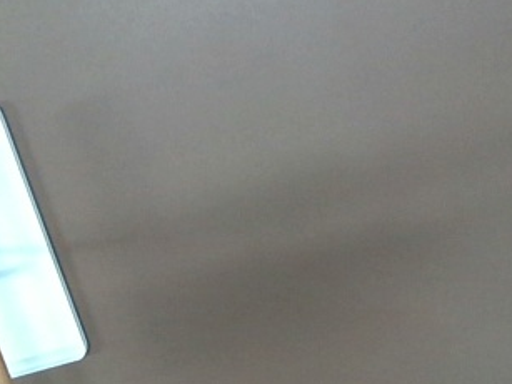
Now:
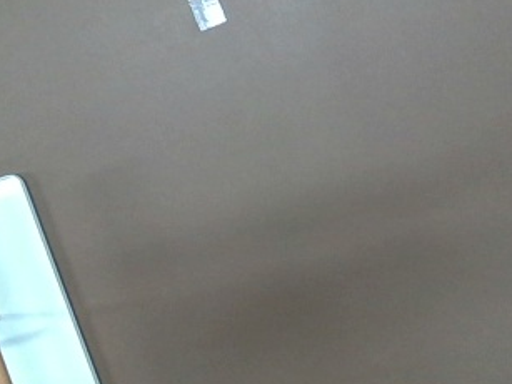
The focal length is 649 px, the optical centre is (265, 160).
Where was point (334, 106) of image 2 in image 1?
[329, 36]
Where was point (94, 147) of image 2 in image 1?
[75, 75]
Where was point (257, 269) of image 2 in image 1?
[245, 206]
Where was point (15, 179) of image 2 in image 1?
out of view
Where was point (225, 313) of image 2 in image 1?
[211, 251]
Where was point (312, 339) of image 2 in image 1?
[300, 280]
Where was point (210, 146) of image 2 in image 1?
[198, 76]
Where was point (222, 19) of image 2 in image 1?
out of view
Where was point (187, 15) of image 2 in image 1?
out of view
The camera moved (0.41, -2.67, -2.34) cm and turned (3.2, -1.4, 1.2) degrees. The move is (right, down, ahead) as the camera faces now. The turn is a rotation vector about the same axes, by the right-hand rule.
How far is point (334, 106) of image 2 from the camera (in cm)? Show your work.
Same point in image 1: (329, 36)
Lens distortion: small
With the camera's turn undone = (329, 36) rotated by (-3.2, 1.4, -1.2) degrees = (342, 71)
Shift in y = 71 - 106 = -35 px
Pixels from centre = 71 - 160 = -89 px
Depth = (focal length * move down - pixels from centre * move ahead) / shift = (649 * (-2.67) - (-89) * (-2.34)) / (-35) = (-1732.83 - 208.26) / (-35) = -1941.09 / (-35) = 55.5 cm
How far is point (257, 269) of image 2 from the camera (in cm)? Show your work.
Same point in image 1: (245, 206)
Lens distortion: small
With the camera's turn undone = (245, 206) rotated by (-3.2, 1.4, -1.2) degrees = (262, 243)
Shift in y = 243 - 269 = -26 px
Pixels from centre = 243 - 160 = 83 px
Depth = (focal length * move down - pixels from centre * move ahead) / shift = (649 * (-2.67) - 83 * (-2.34)) / (-26) = (-1732.83 - (-194.22)) / (-26) = -1538.61 / (-26) = 59.2 cm
